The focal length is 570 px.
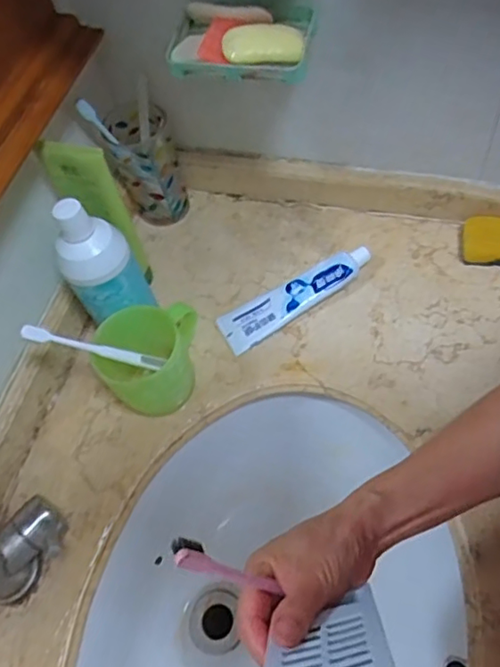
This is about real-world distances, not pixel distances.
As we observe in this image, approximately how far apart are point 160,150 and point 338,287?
259mm

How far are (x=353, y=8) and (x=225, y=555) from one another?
1.993ft

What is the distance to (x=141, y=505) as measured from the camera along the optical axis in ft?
2.233

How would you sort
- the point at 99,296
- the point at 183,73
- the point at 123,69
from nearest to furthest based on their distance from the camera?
1. the point at 183,73
2. the point at 99,296
3. the point at 123,69

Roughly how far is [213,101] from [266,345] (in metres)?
0.294

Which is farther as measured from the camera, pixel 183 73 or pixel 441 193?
pixel 441 193

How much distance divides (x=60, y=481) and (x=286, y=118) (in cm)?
46.8

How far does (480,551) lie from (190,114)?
57.0cm

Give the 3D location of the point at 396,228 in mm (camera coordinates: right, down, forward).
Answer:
(187, -134, 716)

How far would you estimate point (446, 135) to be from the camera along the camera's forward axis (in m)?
0.622

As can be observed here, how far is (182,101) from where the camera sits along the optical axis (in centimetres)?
67.7

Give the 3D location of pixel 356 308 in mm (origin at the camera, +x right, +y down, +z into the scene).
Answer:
(126, -29, 665)

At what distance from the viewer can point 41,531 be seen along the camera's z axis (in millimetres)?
527

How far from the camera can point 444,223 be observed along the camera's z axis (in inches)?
28.03

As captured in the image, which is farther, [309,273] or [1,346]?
[309,273]

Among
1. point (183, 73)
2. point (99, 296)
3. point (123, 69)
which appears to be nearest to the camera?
point (183, 73)

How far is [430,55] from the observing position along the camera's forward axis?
1.801 feet

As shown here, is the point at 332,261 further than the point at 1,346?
Yes

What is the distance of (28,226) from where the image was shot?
59.4 centimetres

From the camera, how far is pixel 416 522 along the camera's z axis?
0.398 m

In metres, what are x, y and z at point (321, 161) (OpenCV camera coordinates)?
(0.090, -0.217, 0.710)

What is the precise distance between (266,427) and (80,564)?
23.5cm

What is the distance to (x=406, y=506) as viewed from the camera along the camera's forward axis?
1.298 feet
